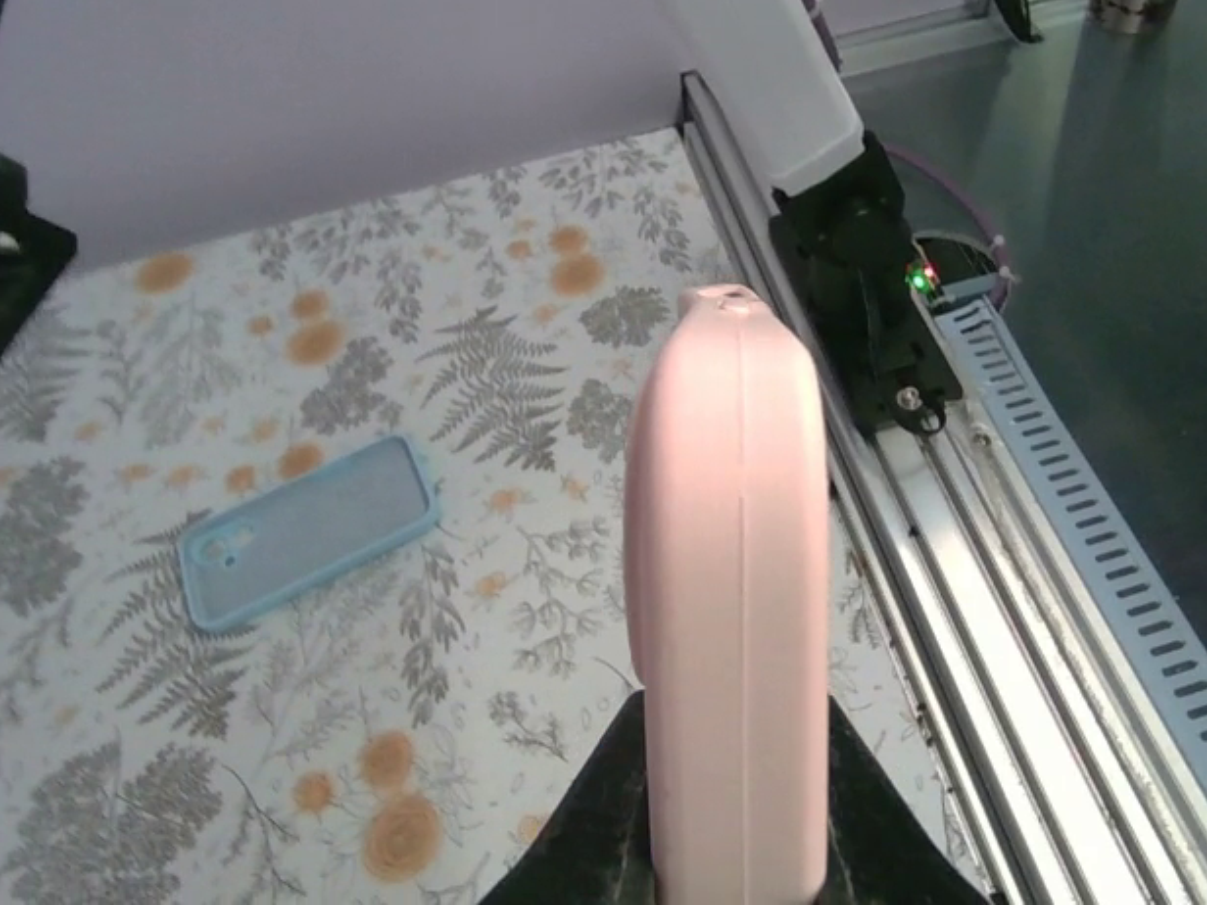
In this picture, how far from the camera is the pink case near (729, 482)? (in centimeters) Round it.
around 6 cm
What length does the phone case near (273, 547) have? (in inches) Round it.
around 6 in
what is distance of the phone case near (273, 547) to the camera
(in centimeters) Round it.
around 52 cm
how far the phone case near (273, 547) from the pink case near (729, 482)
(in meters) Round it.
around 0.53 m
